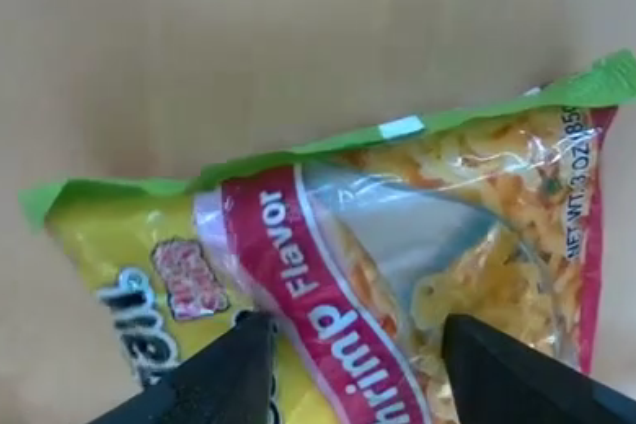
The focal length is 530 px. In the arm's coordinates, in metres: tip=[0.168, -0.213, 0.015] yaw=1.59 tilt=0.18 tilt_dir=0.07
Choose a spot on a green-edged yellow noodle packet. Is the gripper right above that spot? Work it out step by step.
Green-edged yellow noodle packet: at (418, 268)
Where the gripper would land: (358, 332)
Error right in the image ≈ 0.011 m
Error up in the image ≈ 0.017 m
Image right, in the arm's axes = (cos(yaw), sin(yaw)) = (cos(1.59), sin(1.59)) = (-0.019, 1.000)
Image up, in the arm's axes = (-sin(yaw), cos(yaw)) = (-1.000, -0.019)
Move = error right · image right + error up · image up = 0.011 · (-0.019, 1.000) + 0.017 · (-1.000, -0.019) = (-0.017, 0.011) m
Target = tip + move = (0.168, -0.213) + (-0.017, 0.011) = (0.151, -0.202) m
Length of the move = √((-0.017)² + 0.011²) = 0.02025 m
Lined up (within 0.02 m)? 0.02025 ≥ 0.02, so no
